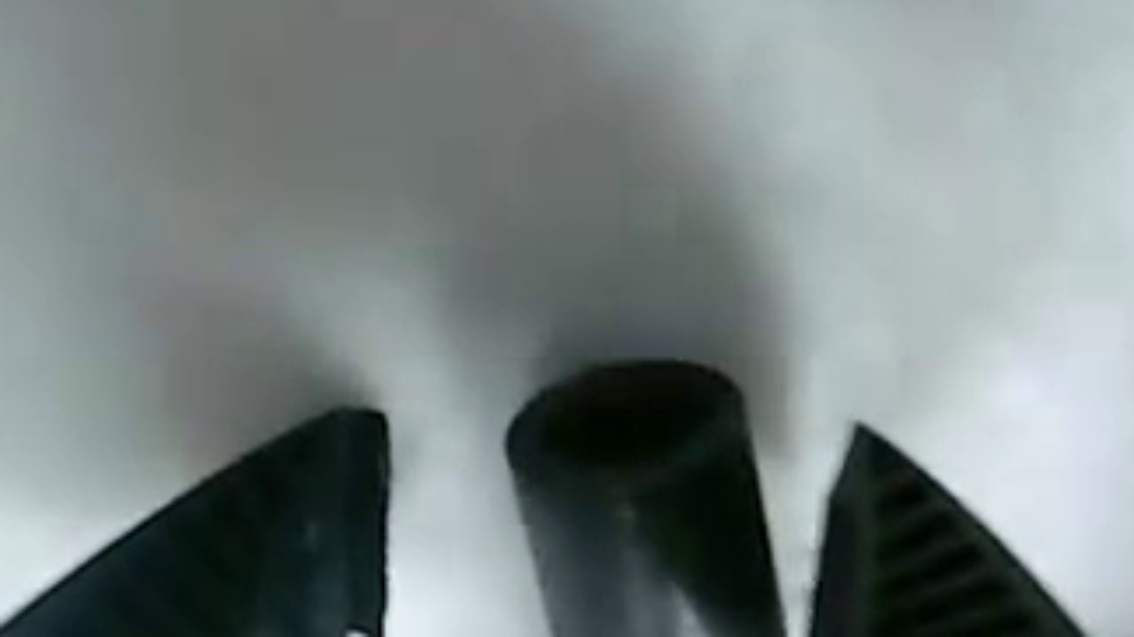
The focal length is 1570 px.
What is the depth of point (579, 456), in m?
0.111
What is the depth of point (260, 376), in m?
0.114
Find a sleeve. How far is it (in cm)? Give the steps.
Position in the image: (663, 614)
Edges: (549, 635), (778, 586)
Span in pixels = sqrt((778 - 549)^2 + (635 - 586)^2) = 234 px
Real span: about 1.7 cm
Distance from the camera = focal length * real span / span in pixels = 1570 * 1.7 / 234 = 11.4 cm
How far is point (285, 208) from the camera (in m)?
0.110
